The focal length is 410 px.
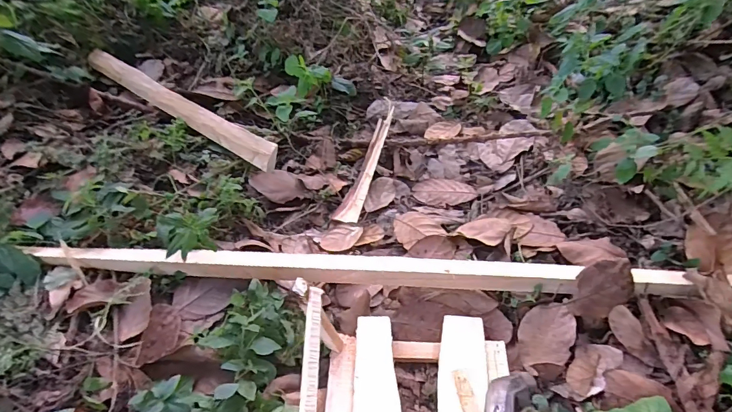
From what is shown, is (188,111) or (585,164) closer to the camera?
(585,164)

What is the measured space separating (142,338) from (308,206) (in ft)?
1.131

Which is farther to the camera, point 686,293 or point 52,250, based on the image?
point 52,250

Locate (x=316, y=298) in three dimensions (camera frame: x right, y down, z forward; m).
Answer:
(-0.049, 0.091, 0.400)

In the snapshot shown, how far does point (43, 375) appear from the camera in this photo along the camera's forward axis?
1.861ft

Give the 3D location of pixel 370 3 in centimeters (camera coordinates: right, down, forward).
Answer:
(1.4, -58.2, 117.0)

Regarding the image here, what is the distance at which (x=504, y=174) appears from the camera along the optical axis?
0.830 metres

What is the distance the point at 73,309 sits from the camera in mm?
615

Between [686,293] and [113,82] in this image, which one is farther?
[113,82]

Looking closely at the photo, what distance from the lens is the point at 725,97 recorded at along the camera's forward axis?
33.04 inches

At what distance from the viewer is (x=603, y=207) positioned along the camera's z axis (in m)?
0.747

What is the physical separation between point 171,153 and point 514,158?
70.5cm

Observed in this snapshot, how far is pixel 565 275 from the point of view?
60.1 cm

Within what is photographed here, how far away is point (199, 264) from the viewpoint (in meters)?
0.647

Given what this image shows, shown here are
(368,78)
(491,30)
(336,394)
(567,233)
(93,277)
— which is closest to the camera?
(336,394)

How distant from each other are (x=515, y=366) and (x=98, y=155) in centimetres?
85.5

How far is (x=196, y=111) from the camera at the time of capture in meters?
0.881

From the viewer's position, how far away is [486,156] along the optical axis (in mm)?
867

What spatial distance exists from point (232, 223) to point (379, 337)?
0.346 m

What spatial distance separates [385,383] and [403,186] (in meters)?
0.391

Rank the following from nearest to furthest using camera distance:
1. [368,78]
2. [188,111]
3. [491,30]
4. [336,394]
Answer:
[336,394] < [188,111] < [368,78] < [491,30]

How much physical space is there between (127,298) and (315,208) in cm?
34.1

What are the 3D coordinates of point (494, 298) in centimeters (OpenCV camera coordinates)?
(20.3, 14.7, 64.2)
